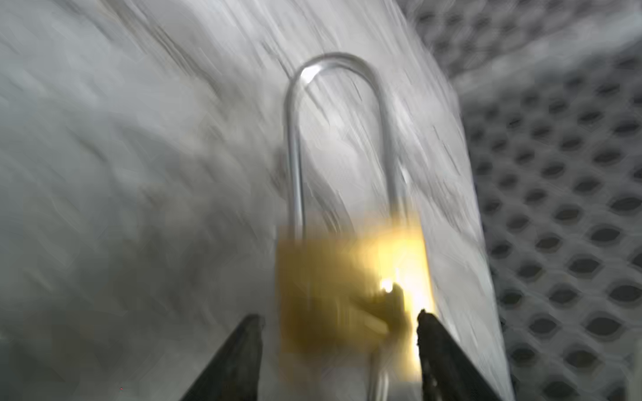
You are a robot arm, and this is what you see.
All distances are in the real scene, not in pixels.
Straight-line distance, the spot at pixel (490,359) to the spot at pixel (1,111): 0.54 m.
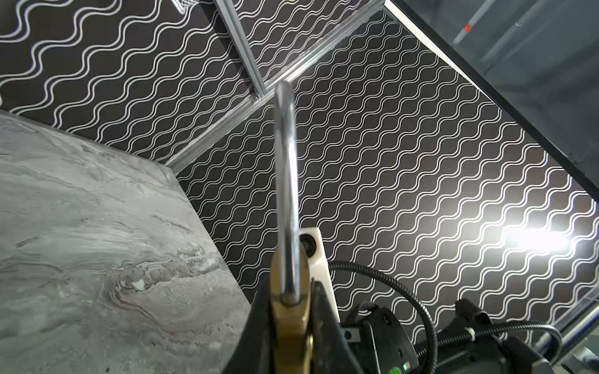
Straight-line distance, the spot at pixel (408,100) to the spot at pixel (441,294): 0.55 m.
